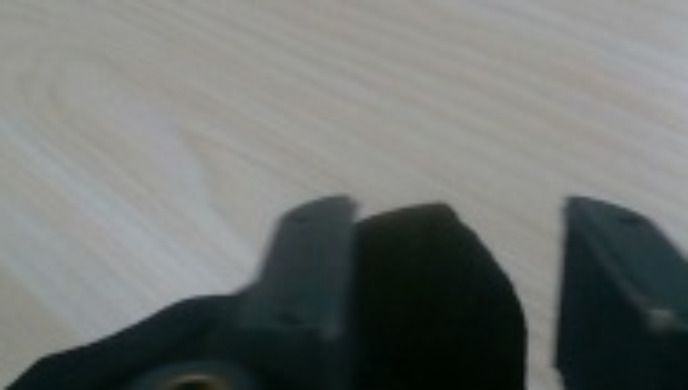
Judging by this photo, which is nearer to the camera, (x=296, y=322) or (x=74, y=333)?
(x=296, y=322)

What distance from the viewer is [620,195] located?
0.734ft

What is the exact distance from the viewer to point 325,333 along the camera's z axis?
73 millimetres

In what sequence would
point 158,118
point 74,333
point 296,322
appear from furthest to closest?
point 158,118
point 74,333
point 296,322

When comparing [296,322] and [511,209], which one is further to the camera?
[511,209]

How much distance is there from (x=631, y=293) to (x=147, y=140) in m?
0.210

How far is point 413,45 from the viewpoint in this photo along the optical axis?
0.916 feet

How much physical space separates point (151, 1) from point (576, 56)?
0.166 meters

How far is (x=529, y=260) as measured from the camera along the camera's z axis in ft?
0.699

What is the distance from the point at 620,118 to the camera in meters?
0.243

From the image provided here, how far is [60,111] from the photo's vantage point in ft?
0.921

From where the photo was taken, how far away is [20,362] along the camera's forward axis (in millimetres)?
215

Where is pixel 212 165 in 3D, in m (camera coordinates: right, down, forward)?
(-0.041, -0.009, 0.253)

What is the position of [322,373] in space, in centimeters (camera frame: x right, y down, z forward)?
(-0.2, 1.7, 7.3)

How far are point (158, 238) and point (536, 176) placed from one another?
0.113 metres

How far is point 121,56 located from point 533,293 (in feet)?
0.581

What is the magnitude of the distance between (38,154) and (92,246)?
0.049 m

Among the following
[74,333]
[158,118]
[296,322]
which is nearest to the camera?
[296,322]

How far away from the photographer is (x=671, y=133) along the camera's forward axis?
0.236 meters

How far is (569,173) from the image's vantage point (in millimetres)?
232

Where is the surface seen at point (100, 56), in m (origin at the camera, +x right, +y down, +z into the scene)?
(-0.090, -0.051, 0.299)

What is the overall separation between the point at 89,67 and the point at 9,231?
7.6 cm

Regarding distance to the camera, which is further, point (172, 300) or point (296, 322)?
point (172, 300)
